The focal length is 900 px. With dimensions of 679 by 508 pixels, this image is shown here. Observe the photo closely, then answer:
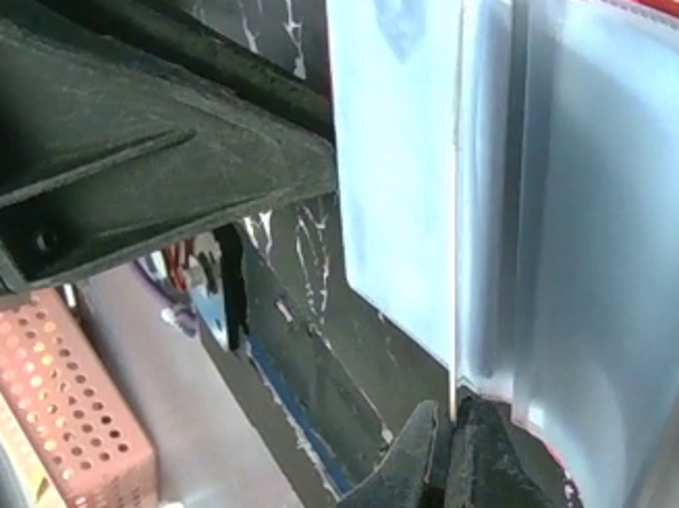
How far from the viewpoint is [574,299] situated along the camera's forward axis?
154mm

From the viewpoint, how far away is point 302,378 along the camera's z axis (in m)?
0.358

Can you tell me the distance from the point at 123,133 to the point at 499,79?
0.101 metres

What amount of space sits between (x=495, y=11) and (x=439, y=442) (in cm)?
7.1

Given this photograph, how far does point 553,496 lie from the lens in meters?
0.202

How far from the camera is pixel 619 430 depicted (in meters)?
0.147

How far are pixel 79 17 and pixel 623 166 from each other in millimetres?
151

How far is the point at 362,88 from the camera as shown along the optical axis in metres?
0.194

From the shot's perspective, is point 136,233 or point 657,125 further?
point 136,233

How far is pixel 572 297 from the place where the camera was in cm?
15.5

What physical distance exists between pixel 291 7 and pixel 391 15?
0.083 meters

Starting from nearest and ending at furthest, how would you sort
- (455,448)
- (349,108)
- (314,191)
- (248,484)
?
(455,448) → (349,108) → (314,191) → (248,484)

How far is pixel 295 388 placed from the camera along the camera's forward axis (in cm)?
37.0

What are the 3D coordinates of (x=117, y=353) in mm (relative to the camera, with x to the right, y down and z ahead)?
(-178, 83, 778)

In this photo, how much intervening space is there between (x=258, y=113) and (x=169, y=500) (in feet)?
2.103

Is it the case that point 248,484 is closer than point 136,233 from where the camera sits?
No

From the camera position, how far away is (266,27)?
10.75 inches

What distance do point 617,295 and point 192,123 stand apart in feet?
0.382

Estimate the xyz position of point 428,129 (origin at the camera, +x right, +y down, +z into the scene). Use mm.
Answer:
(18, -24, 176)

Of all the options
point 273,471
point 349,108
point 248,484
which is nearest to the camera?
point 349,108

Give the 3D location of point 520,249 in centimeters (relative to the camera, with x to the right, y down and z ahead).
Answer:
(3.4, -0.1, 16.7)

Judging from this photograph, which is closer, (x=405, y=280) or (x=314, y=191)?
(x=405, y=280)

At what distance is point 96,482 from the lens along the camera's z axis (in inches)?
29.71
